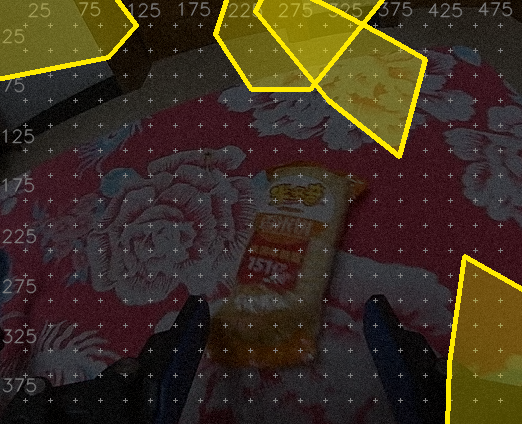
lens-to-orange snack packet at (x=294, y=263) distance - 0.4 feet.
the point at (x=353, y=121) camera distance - 0.7 feet.
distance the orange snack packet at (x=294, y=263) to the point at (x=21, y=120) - 7.3 feet.
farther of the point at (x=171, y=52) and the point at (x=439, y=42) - The point at (x=171, y=52).
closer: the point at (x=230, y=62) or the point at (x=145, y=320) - The point at (x=145, y=320).
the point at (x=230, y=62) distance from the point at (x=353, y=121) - 4.7 feet.
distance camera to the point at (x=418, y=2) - 4.6 feet.
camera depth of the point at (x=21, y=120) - 5.4 feet.
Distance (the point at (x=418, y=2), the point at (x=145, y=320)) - 6.4 feet.
